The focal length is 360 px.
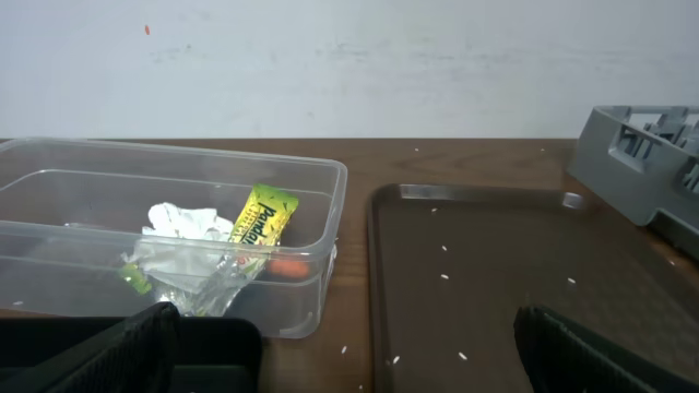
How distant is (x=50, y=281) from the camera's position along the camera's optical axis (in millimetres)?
254

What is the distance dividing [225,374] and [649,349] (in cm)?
32.6

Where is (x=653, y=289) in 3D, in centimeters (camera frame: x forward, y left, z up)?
(33.6, -28.9, -8.9)

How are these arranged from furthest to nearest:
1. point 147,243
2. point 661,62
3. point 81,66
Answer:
point 661,62, point 81,66, point 147,243

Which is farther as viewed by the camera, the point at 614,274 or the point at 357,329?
the point at 614,274

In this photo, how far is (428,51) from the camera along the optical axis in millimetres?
558

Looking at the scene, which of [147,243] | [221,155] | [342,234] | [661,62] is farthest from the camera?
[661,62]

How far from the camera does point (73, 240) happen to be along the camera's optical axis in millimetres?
225

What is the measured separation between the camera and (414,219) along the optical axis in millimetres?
415

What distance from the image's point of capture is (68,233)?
0.224 m

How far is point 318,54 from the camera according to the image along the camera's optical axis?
1.776ft

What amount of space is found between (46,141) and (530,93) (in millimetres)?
674

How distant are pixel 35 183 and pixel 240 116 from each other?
0.296m

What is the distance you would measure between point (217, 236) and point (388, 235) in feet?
0.575

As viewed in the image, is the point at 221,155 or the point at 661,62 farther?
the point at 661,62

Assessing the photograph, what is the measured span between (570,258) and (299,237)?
0.932ft

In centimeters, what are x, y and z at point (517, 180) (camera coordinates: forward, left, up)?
(51.5, -24.0, 2.4)

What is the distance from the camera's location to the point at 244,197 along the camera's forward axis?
0.346 m

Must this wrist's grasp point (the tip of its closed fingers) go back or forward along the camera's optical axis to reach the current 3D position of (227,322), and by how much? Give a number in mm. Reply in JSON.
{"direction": "forward", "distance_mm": 139}

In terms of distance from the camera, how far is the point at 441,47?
55.6cm

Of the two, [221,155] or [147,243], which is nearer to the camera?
[147,243]

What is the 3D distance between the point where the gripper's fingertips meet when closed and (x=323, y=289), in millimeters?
182

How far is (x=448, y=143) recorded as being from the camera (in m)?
0.621

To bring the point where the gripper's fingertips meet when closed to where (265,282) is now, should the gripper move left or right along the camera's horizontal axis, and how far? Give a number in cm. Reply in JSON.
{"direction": "left", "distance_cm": 5.6}

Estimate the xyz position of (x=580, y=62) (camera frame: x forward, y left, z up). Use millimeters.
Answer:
(592, -385, 226)

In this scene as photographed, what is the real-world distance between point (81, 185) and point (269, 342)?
10.12 inches

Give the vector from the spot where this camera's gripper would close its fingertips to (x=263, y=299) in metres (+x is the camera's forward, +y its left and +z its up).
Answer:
(0.151, 0.060, -0.038)
